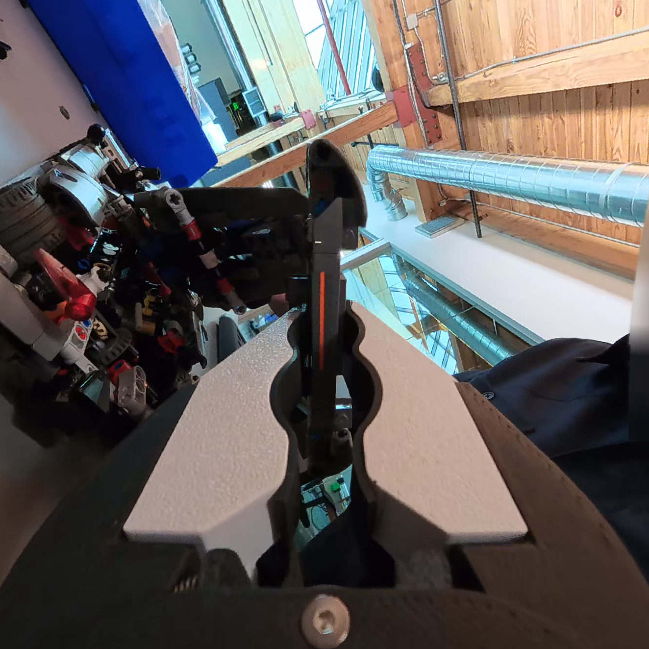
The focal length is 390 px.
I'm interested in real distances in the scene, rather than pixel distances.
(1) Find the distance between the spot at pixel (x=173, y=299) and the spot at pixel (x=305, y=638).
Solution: Roughly 18.7cm
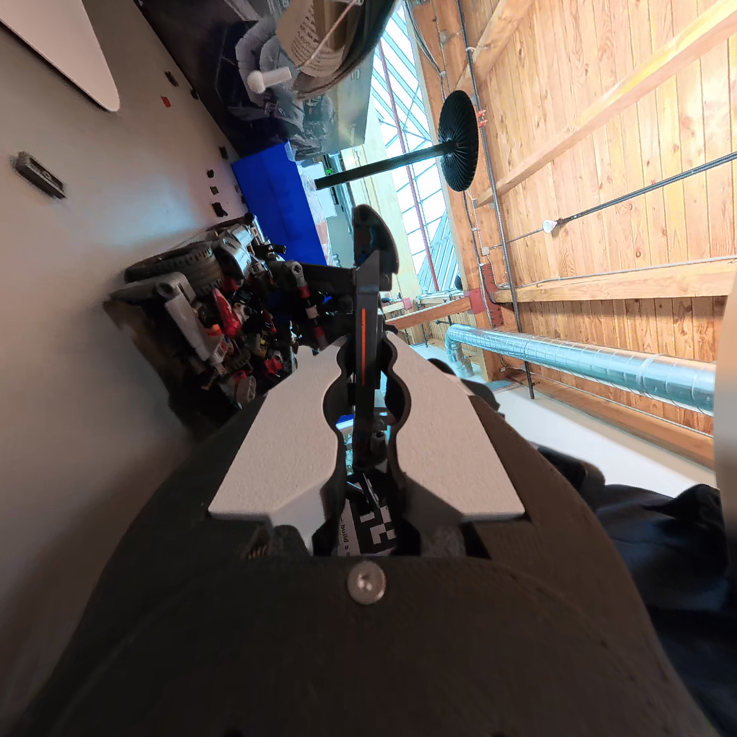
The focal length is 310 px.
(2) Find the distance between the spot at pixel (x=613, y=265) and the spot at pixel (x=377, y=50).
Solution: Roughly 507.4cm
